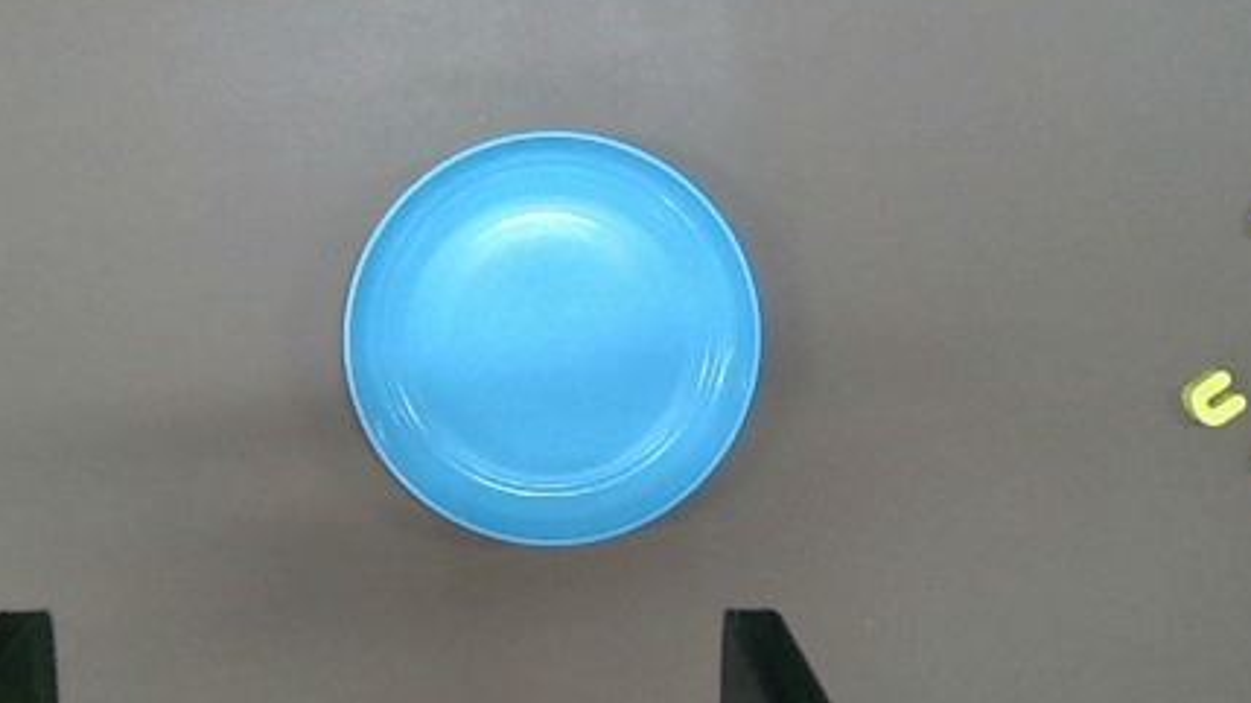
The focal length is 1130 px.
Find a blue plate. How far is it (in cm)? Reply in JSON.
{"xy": [555, 339], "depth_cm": 55.3}
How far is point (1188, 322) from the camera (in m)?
0.557
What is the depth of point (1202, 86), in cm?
55.3
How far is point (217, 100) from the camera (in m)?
0.553
